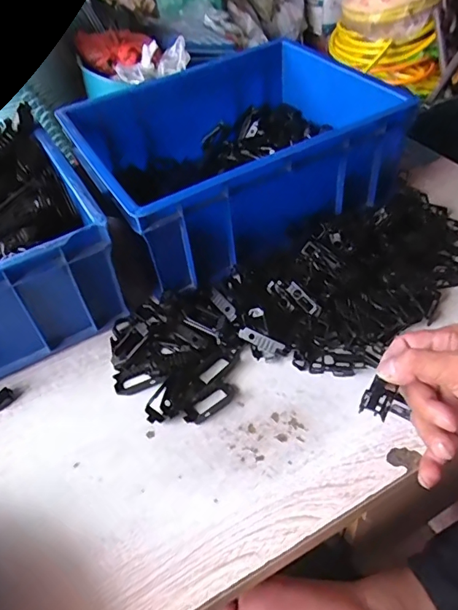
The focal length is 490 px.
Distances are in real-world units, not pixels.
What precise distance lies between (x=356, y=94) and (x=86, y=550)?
0.57 m

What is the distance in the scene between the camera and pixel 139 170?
67.2 cm

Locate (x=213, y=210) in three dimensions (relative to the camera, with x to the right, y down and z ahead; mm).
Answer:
(-15, -92, 474)

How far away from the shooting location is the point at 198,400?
0.44 metres

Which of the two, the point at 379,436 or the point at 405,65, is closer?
the point at 379,436

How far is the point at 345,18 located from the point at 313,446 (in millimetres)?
2155

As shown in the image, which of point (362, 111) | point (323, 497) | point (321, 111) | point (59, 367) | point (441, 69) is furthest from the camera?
point (441, 69)

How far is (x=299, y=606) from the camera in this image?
48.0cm

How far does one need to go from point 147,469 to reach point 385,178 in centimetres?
42.1

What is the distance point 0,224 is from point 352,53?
78.43 inches

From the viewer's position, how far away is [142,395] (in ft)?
1.45

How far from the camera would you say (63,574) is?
0.35 metres

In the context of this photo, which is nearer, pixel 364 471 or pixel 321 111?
pixel 364 471

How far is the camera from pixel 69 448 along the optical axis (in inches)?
16.36

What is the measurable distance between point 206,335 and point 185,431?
0.09m

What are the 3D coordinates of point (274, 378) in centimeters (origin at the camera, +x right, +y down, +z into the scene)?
(4.2, 6.8, 44.8)

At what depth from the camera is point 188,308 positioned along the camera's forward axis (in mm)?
476

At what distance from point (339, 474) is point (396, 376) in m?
0.09

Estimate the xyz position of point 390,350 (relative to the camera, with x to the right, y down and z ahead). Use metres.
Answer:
(0.127, 0.035, 0.382)

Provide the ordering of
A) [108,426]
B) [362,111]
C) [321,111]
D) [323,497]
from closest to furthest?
[323,497]
[108,426]
[362,111]
[321,111]

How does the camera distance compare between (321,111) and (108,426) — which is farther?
(321,111)

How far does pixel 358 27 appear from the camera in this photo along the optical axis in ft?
6.67

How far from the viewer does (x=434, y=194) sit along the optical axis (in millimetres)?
608
